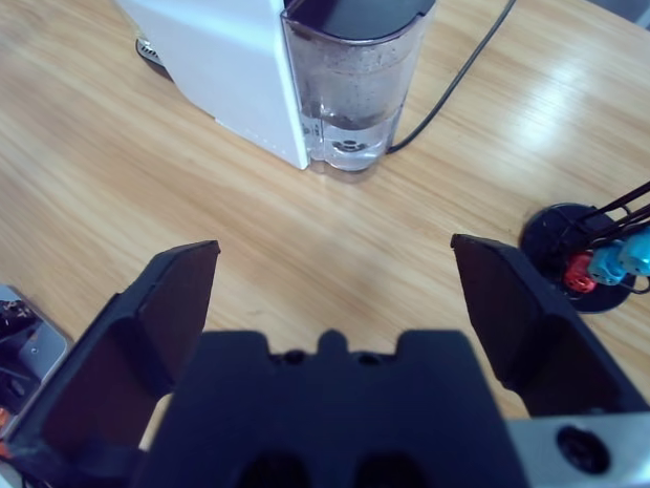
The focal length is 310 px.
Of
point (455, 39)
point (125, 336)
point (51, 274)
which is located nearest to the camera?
point (125, 336)

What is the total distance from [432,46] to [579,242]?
286 millimetres

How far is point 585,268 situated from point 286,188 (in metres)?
0.284

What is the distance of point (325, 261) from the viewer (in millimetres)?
312

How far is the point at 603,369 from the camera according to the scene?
58mm

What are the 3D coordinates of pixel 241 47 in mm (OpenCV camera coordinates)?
(-58, -137, 225)

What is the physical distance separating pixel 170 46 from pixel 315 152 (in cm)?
15.8

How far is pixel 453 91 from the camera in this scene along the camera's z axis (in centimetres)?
36.8

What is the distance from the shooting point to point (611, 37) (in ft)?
1.254

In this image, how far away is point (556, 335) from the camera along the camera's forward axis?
7.1 centimetres

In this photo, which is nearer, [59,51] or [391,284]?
[391,284]

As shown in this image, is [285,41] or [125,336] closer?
[125,336]

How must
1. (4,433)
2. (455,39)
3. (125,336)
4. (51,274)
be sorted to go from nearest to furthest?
(125,336), (4,433), (51,274), (455,39)

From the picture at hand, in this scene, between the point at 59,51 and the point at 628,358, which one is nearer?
the point at 628,358

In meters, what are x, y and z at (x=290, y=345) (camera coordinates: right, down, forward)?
(-0.032, 0.095, 0.287)

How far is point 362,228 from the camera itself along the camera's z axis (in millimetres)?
322

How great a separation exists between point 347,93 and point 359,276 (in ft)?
0.530

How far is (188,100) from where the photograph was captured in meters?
0.382

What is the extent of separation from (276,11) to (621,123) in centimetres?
39.8

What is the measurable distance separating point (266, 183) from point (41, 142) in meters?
0.280

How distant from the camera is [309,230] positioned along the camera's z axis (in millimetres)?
323

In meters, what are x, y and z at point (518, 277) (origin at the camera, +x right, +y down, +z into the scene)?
(0.052, 0.009, 0.081)

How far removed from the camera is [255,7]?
0.192 m
